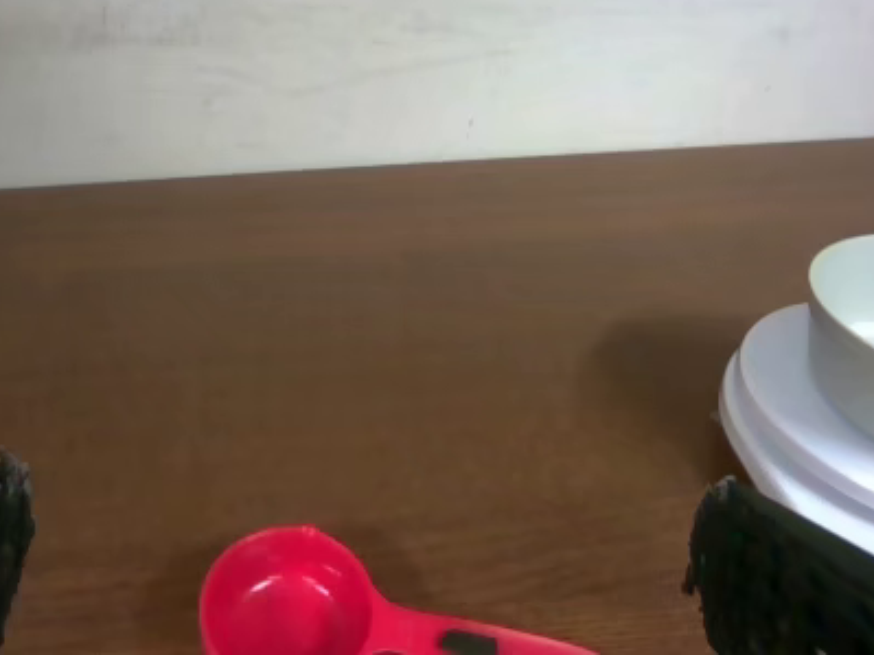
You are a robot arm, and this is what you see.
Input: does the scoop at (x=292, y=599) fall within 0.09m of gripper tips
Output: Nope
